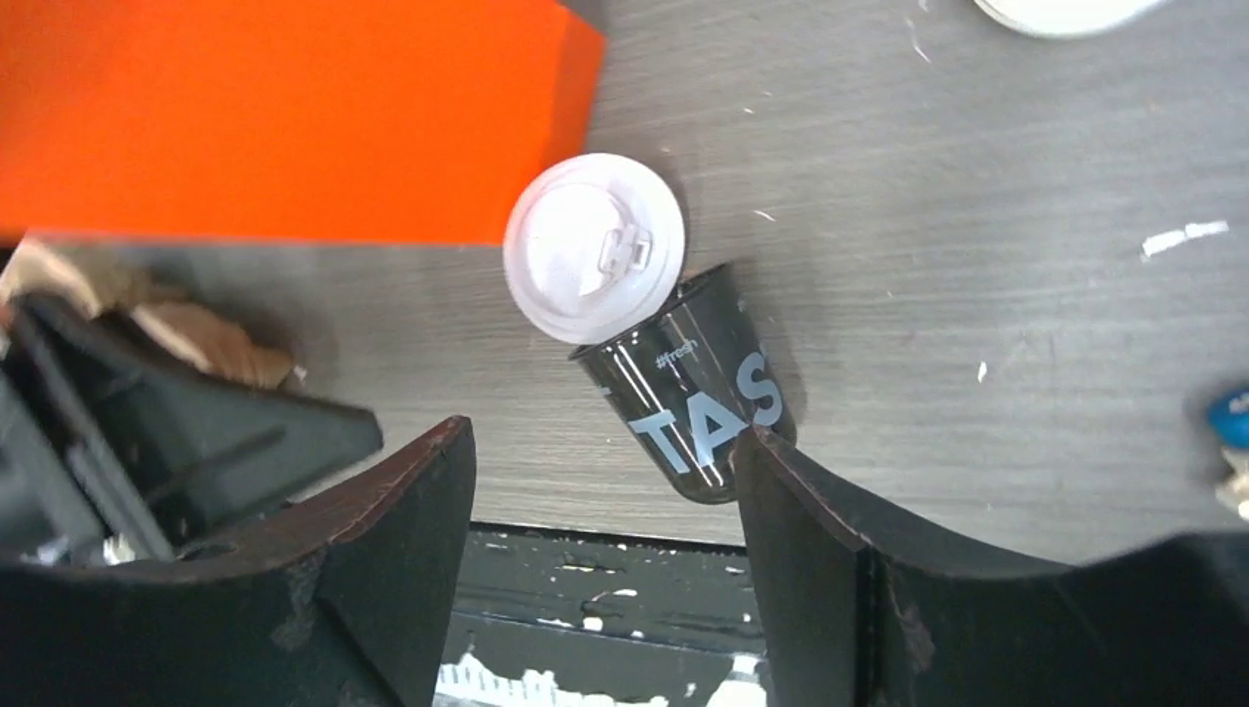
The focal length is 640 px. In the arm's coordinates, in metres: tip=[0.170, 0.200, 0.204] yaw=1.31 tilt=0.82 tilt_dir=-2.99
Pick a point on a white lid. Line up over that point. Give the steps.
White lid: pixel (595, 227)
Spot straight below the gripper: (732, 364)
Offset right in the image ≈ -0.075 m
Offset up in the image ≈ 0.061 m
Image right, in the arm's axes = (cos(yaw), sin(yaw)) = (cos(1.31), sin(1.31)) = (0.258, 0.966)
Image up, in the arm's axes = (-sin(yaw), cos(yaw)) = (-0.966, 0.258)
Move = offset right × image right + offset up × image up = -0.075 × (0.258, 0.966) + 0.061 × (-0.966, 0.258) = (-0.078, -0.057) m
New position = tip + move = (0.170, 0.200) + (-0.078, -0.057) = (0.092, 0.143) m
Distance to move = √((-0.078)² + (-0.057)²) = 0.097 m
Lined up before the move (within 0.02 m)? 0.097 ≥ 0.02, so no
